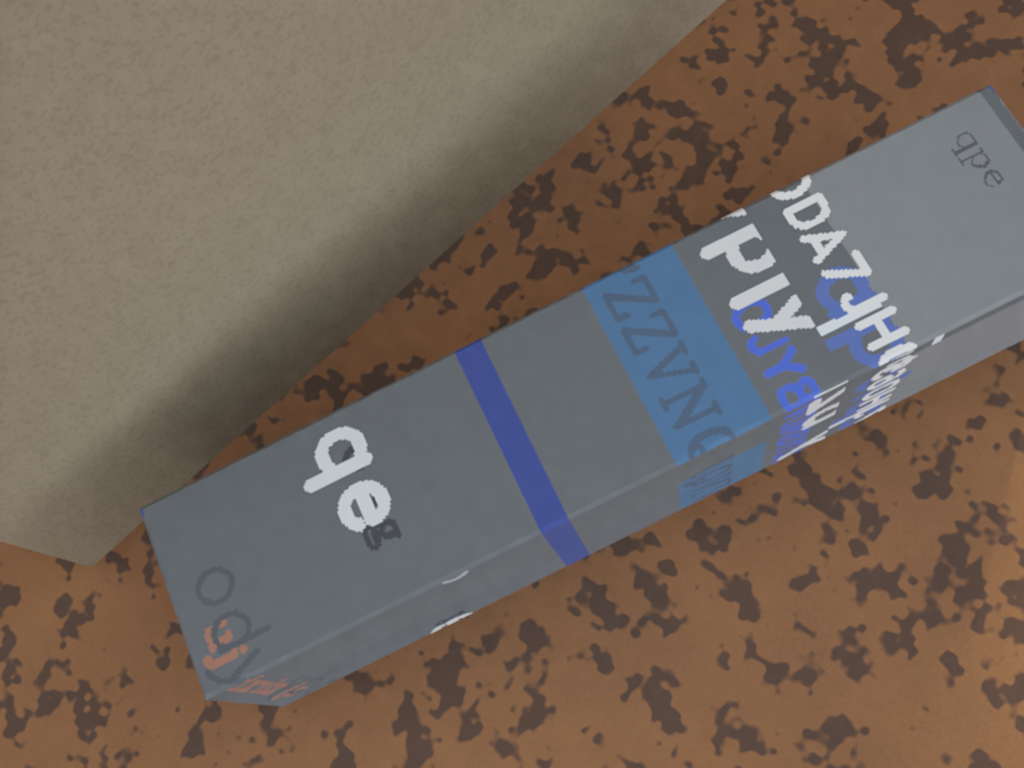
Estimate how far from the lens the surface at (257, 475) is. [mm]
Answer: 224 mm
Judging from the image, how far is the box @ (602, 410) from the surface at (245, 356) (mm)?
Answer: 85 mm
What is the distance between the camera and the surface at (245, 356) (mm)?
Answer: 251 mm
